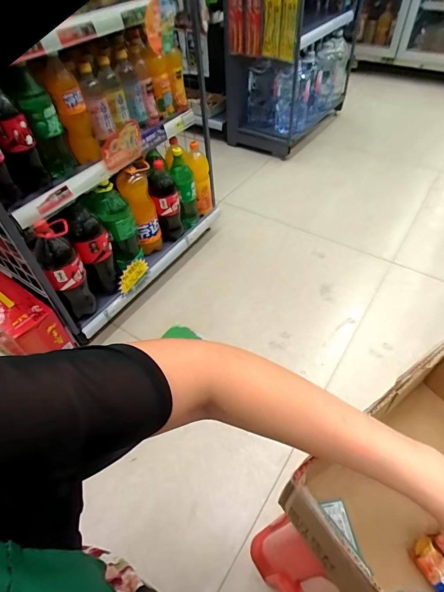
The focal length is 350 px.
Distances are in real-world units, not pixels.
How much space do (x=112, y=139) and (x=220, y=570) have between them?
1107 mm

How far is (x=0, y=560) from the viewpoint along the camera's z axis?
0.199 metres

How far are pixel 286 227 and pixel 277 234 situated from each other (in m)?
0.055

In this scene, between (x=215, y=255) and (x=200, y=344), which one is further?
(x=215, y=255)

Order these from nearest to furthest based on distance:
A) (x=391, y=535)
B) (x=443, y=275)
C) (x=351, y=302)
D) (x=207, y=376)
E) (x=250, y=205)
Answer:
(x=207, y=376)
(x=391, y=535)
(x=351, y=302)
(x=443, y=275)
(x=250, y=205)

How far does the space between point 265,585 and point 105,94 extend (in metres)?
1.275

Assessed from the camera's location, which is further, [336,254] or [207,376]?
[336,254]

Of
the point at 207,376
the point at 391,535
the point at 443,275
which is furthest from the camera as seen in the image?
the point at 443,275

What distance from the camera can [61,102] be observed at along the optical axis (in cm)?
87.3

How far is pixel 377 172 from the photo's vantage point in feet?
6.364

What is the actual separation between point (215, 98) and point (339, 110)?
920mm

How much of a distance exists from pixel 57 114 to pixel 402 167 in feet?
5.865

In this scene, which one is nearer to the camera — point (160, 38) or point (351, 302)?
point (160, 38)

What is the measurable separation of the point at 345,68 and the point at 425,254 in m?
1.395

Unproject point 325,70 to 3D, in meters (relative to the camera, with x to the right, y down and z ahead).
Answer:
(0.602, -1.313, 2.043)

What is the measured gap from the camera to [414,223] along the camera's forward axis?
150.7 cm

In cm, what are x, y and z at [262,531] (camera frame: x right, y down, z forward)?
(9.1, 53.6, 79.8)

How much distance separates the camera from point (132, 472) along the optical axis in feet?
2.900

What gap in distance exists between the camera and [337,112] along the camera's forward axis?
2408 millimetres

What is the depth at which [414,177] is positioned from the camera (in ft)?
6.190

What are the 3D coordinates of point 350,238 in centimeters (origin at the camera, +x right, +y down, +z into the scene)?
(63.5, -28.4, 174.2)

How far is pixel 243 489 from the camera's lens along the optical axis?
0.875 metres

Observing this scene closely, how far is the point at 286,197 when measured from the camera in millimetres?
1809
